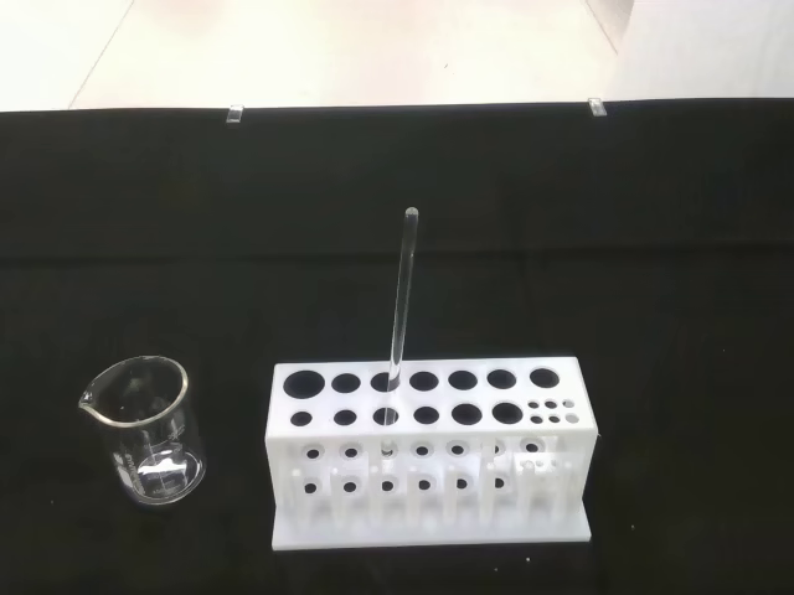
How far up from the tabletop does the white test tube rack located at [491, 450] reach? about 9.0 cm
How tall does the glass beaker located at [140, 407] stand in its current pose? about 9.8 cm
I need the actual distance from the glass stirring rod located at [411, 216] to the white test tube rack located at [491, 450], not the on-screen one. about 18.9 cm
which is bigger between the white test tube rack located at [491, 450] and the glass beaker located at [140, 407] the white test tube rack
